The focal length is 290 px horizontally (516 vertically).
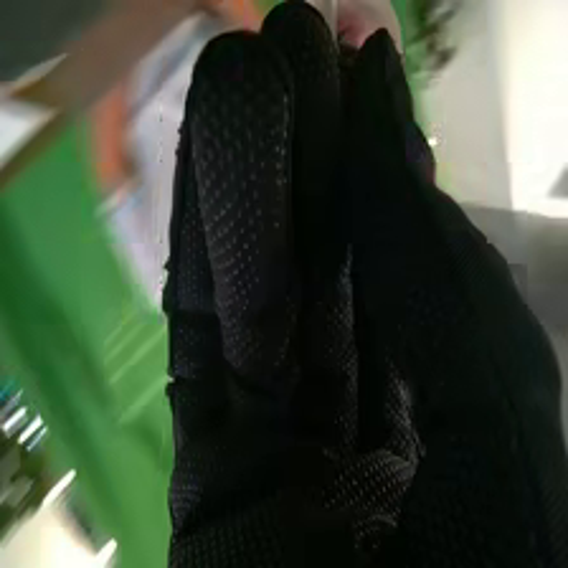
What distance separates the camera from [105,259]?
969 millimetres

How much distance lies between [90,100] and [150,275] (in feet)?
1.64

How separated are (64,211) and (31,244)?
107 mm

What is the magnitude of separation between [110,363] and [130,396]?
10.3 centimetres

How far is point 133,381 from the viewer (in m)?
1.07

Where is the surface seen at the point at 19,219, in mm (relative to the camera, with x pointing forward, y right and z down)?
(866, -816, -107)

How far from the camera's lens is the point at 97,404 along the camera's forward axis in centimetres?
102.2

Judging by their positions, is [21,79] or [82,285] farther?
[82,285]

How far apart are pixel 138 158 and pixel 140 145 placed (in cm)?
2.0

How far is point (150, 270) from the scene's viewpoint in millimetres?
779

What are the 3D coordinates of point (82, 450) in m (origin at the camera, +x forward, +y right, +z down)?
(1.019, -0.734, 0.340)

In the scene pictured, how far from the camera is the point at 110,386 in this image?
1033 millimetres

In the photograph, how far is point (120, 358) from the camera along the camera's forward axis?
1.03m

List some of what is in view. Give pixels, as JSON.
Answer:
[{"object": "pale pink flower", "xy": [361, 16]}]

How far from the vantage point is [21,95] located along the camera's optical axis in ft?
0.73

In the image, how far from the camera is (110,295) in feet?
3.25
